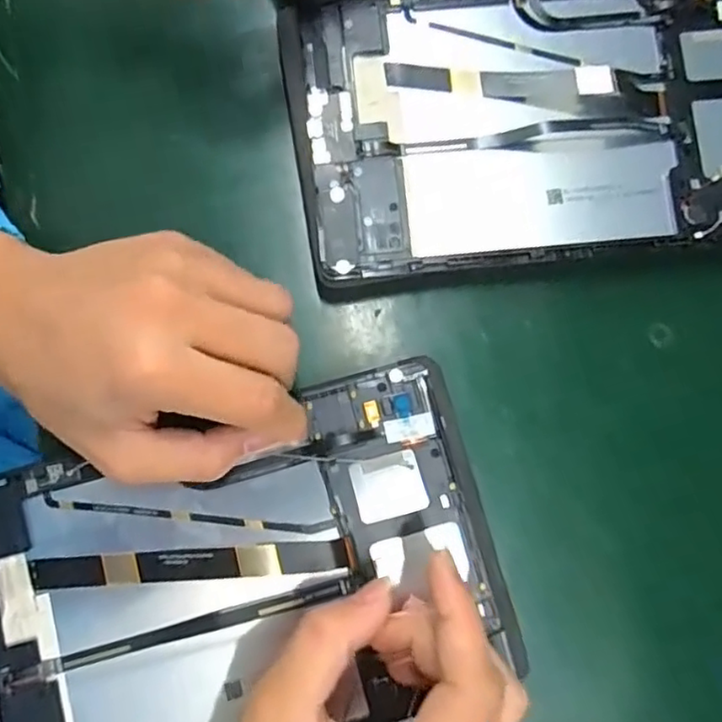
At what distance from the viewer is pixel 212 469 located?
26.9 centimetres

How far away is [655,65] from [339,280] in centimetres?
19.6

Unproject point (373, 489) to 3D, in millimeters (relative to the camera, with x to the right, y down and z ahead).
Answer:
(6, 59, 294)

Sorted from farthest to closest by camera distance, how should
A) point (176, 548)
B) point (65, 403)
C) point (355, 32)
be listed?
point (355, 32), point (176, 548), point (65, 403)

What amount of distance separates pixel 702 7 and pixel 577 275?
0.491 ft

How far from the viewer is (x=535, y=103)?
321mm

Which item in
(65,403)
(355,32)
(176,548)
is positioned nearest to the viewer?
(65,403)

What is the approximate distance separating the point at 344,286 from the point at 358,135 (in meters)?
0.076

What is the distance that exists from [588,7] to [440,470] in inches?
9.90

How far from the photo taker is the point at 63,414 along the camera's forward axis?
9.82 inches

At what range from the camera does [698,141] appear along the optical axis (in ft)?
1.053

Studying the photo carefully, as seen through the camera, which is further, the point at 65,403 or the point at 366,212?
the point at 366,212

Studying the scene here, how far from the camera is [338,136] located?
1.029 ft

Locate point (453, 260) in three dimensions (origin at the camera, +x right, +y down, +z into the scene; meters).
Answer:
(0.045, -0.049, 0.311)

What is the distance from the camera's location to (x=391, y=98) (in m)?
0.321

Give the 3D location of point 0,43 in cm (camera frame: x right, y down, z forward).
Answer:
(-20.2, -17.8, 34.4)

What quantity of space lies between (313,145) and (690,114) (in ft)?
0.628

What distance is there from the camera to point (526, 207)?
31.5 cm

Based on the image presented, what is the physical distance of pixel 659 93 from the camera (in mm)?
324

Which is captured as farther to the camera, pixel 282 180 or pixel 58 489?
pixel 282 180

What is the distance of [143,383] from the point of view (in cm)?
22.1

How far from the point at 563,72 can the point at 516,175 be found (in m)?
0.059

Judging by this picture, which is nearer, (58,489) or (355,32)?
(58,489)
